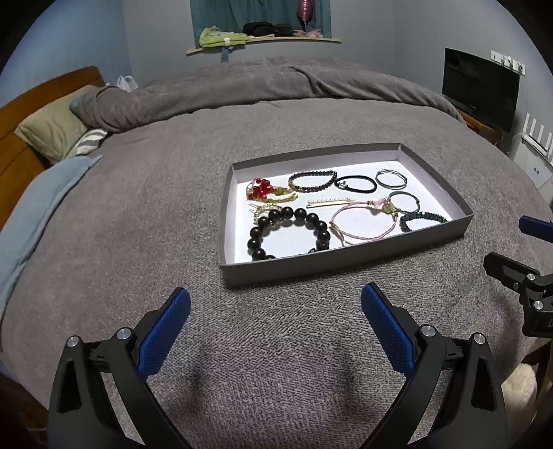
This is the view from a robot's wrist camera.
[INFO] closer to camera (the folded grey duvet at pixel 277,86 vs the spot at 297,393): spot at 297,393
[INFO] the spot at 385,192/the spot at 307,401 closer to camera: spot at 307,401
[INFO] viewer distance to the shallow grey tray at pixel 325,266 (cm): 18.5
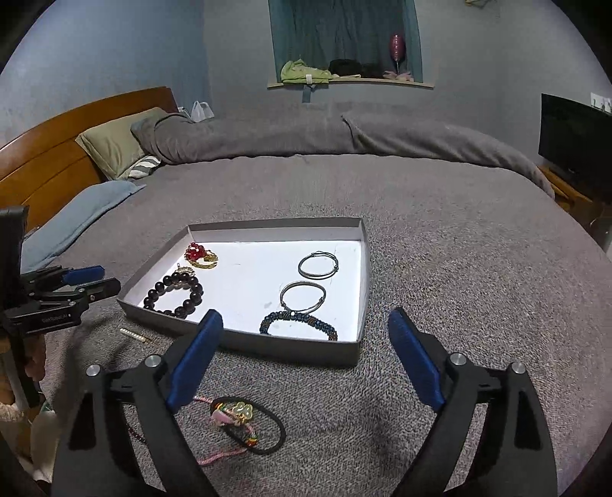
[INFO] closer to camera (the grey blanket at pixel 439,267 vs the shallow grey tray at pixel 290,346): shallow grey tray
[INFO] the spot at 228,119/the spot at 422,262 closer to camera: spot at 422,262
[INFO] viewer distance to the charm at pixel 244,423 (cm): 14.1
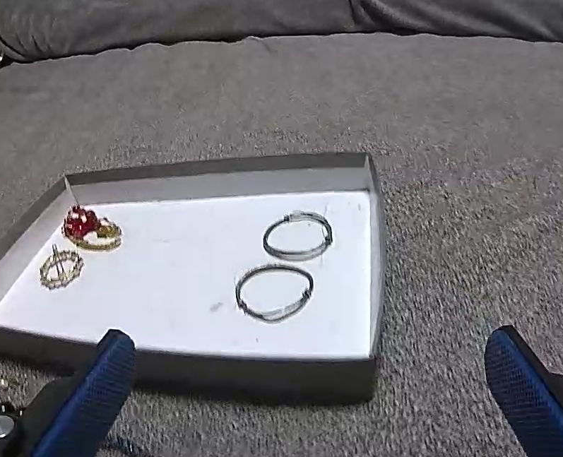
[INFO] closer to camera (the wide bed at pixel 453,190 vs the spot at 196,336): spot at 196,336
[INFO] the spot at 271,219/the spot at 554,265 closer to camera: spot at 554,265
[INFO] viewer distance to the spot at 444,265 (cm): 26.5
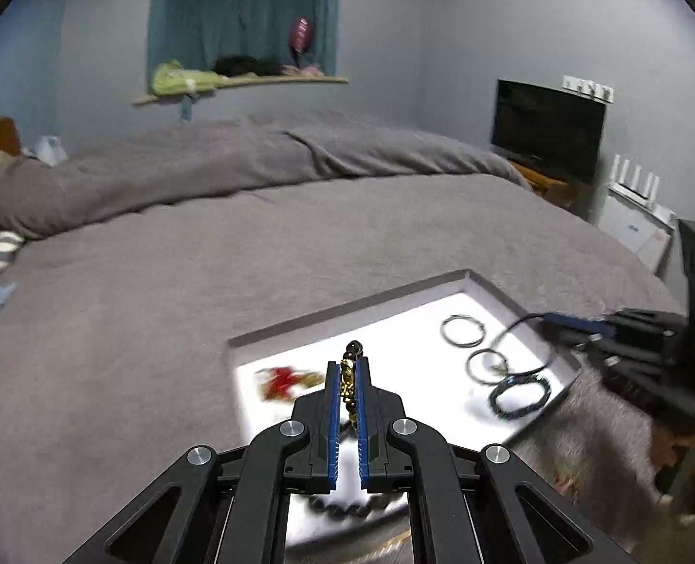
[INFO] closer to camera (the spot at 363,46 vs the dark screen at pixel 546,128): dark screen at pixel 546,128
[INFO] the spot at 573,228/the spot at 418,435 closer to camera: spot at 418,435
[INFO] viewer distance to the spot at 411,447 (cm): 6.8
